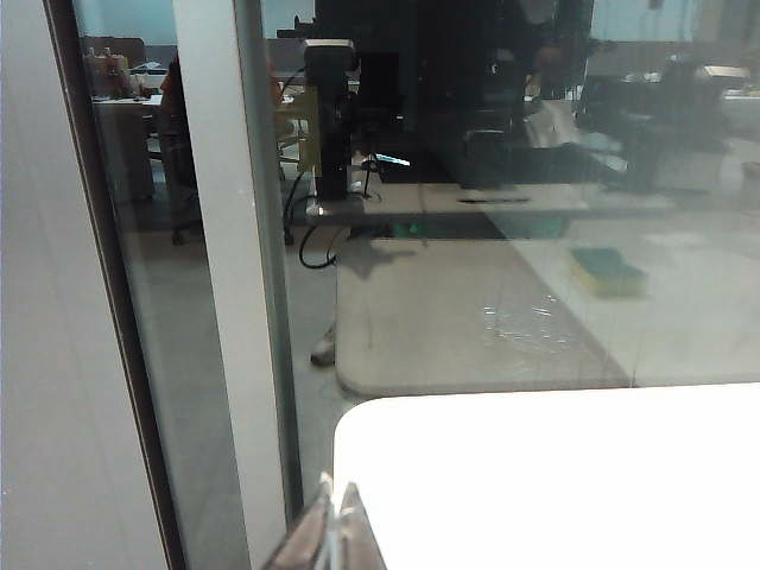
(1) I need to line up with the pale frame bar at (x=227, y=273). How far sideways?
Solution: Should be 10.0cm left.
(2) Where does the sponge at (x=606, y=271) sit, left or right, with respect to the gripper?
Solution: right
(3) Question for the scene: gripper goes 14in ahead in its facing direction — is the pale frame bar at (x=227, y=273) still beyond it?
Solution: no
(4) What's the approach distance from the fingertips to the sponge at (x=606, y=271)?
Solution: Roughly 34.9cm ahead of the tips.
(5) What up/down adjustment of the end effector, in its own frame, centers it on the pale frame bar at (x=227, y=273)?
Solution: Move the gripper 8.5cm down.
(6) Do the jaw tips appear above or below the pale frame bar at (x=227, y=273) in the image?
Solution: In the image, the jaw tips are below the pale frame bar at (x=227, y=273).
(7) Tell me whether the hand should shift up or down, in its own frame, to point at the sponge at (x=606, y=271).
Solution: It's down in the gripper's frame.
